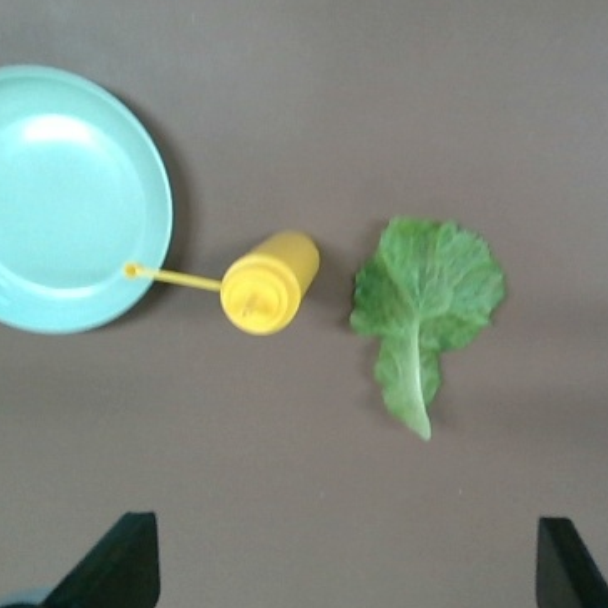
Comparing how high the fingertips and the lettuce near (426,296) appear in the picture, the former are lower.
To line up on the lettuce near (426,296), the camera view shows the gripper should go up.
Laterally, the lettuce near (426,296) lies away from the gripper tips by 3.8 cm right.
